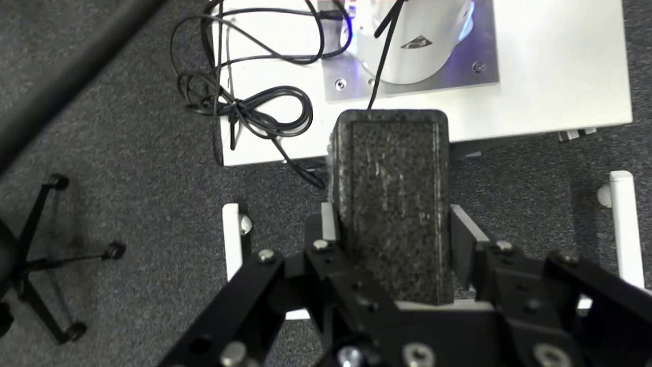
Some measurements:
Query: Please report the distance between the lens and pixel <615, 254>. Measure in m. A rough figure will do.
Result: About 1.17 m
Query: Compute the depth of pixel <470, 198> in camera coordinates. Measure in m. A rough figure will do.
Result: About 1.23 m
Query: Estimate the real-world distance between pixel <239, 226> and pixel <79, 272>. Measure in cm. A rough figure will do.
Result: About 76 cm
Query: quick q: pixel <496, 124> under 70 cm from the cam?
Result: Yes
